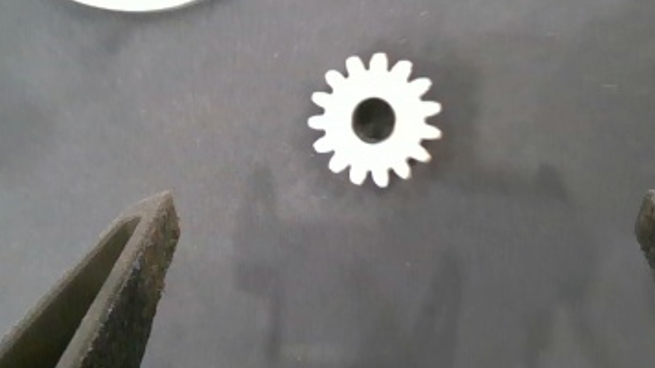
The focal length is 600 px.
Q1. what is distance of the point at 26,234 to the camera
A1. 249 mm.

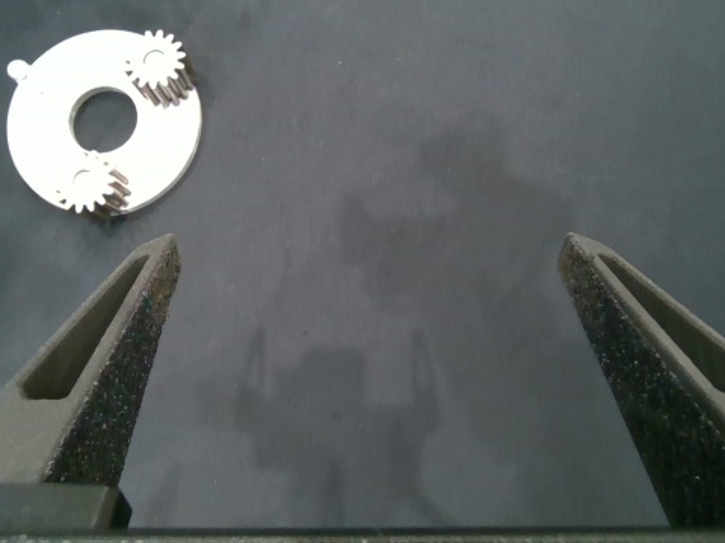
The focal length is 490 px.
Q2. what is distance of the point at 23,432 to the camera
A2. 67 mm.

